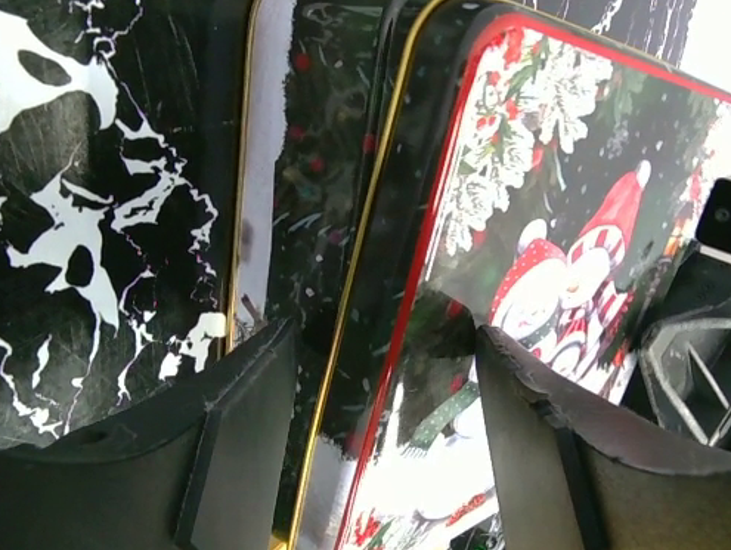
How far from the camera would you say the point at [508, 408] is? [m] Answer: 0.11 metres
How far from the camera would you say the point at [9, 362] is? [m] Answer: 0.13 metres
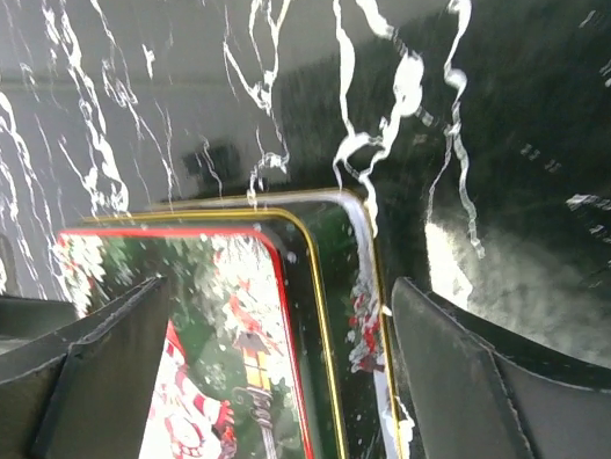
How far from the camera would you say the point at [256, 270] is? [m] Answer: 0.16 metres
How far from the camera would you say the point at [15, 36] is? [m] Answer: 0.35 metres
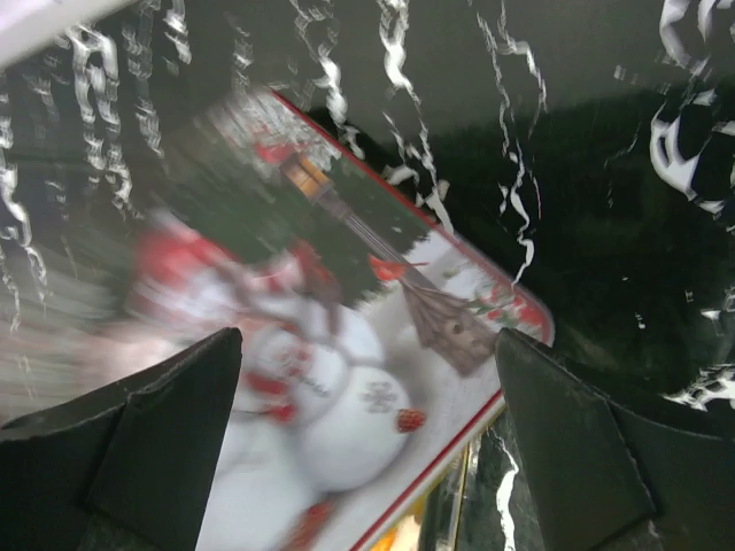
How far from the camera would you say the point at [130, 255] is? [m] Answer: 0.30 metres
How far from the camera would you say the point at [642, 462] is? [m] Answer: 0.07 metres
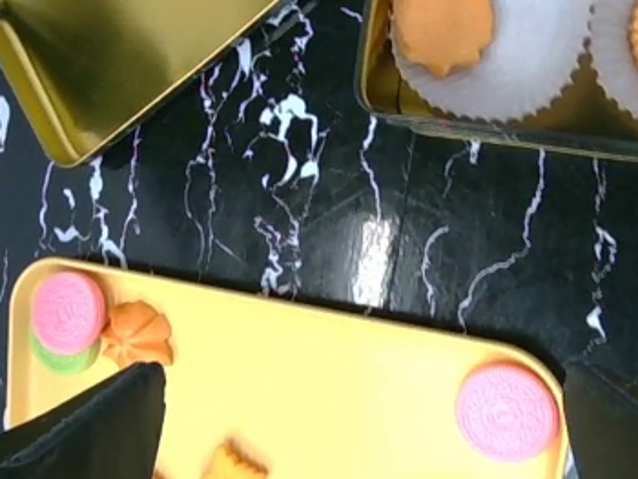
How far from the camera would you say the point at [292, 206] is? [m] Answer: 0.35 metres
How far from the camera would you say the point at [146, 15] is? [m] Answer: 0.38 metres
